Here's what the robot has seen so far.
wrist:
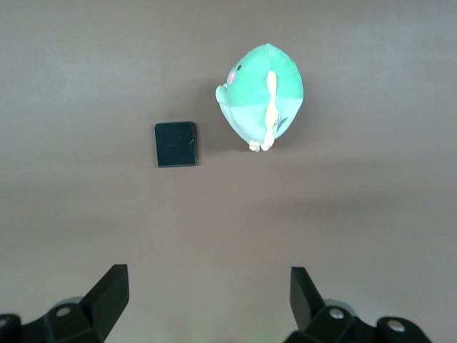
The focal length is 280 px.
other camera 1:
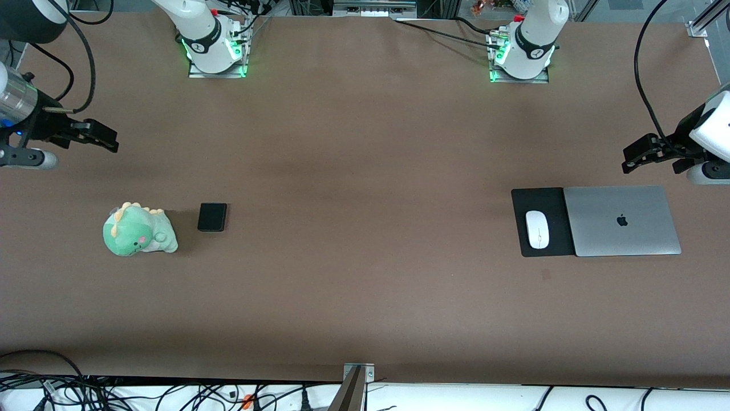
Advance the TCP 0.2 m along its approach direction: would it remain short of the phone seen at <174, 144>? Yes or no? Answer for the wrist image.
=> Yes
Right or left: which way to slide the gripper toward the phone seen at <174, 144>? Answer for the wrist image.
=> left
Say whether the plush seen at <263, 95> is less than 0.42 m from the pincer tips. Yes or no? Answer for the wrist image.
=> Yes
